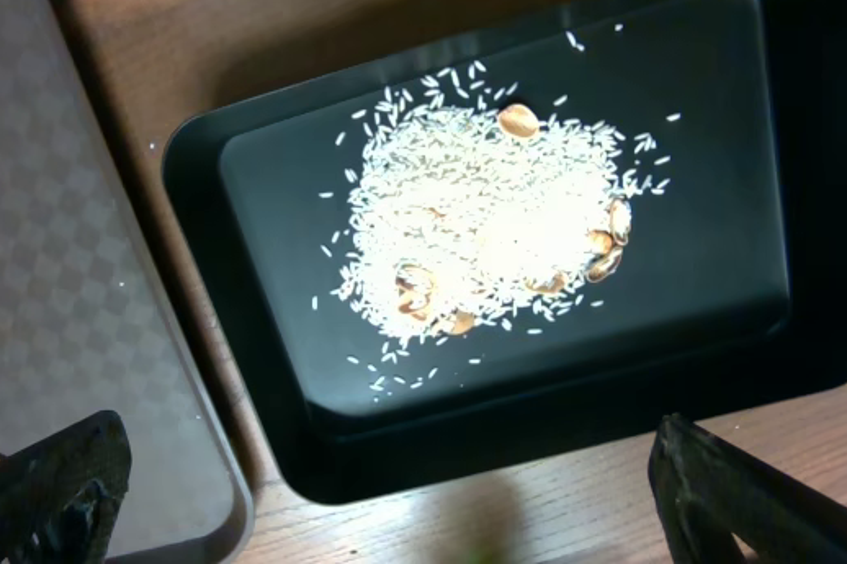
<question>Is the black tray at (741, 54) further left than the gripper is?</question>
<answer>No.</answer>
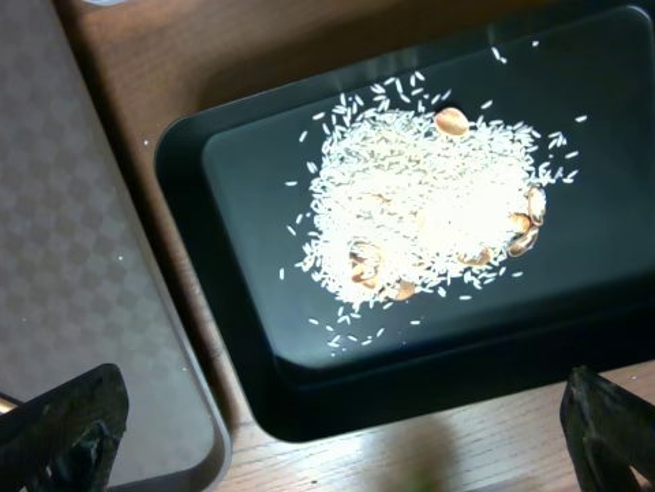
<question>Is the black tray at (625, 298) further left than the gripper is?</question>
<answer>No.</answer>
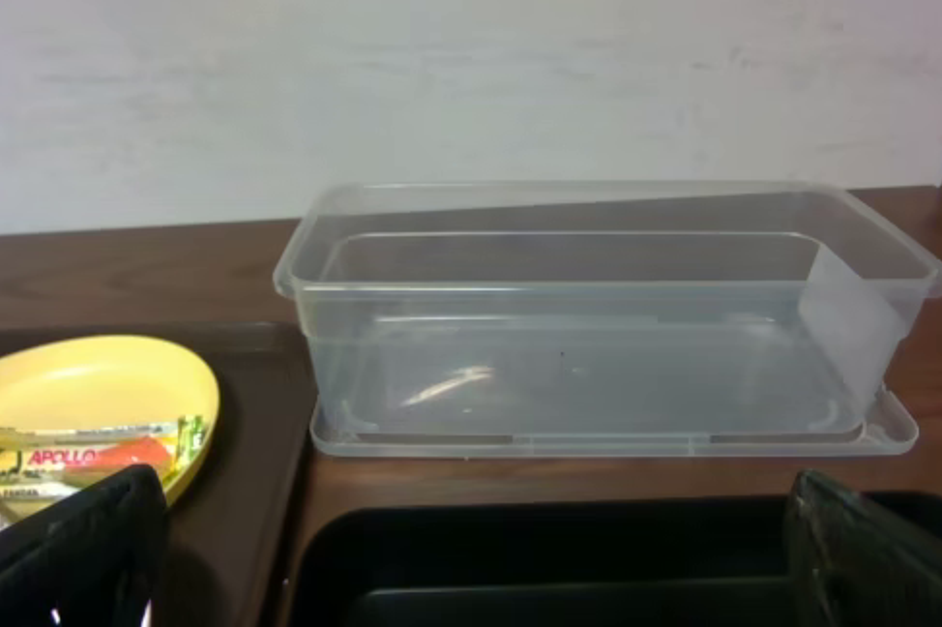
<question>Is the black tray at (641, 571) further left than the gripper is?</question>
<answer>No.</answer>
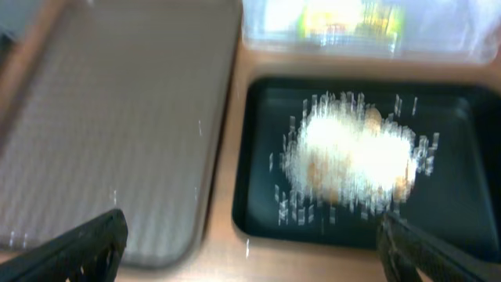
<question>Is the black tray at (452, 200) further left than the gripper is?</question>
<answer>No.</answer>
